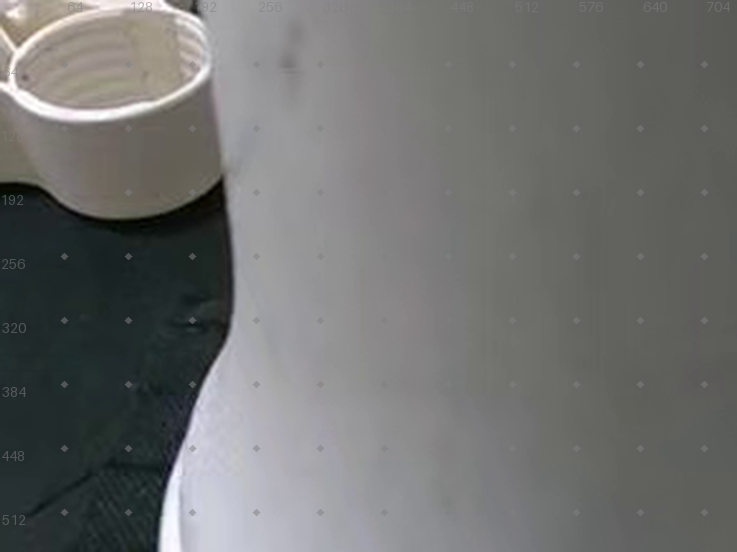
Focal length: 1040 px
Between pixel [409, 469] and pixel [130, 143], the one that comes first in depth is pixel [409, 469].
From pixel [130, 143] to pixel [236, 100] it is 21.4 centimeters.
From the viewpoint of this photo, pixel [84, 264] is 26.2 centimeters away.
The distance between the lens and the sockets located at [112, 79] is 29.8 centimeters.
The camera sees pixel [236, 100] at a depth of 5.9 centimeters.
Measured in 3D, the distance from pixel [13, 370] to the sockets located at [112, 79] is 9.6 centimeters.
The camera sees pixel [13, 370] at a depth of 24.0 centimeters.
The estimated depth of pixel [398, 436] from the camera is 5.8 centimeters.
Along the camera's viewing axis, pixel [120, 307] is 25.1 centimeters out.
